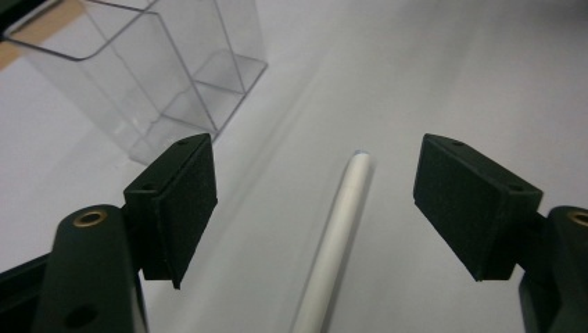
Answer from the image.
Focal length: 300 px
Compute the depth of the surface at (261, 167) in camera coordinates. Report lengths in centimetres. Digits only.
20.5
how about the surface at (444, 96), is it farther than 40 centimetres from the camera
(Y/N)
N.
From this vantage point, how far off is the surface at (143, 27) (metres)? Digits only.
0.137
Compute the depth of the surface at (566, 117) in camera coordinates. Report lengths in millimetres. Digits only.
196
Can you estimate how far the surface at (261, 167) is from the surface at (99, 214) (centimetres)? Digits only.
13.6
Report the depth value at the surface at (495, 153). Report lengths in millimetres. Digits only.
189
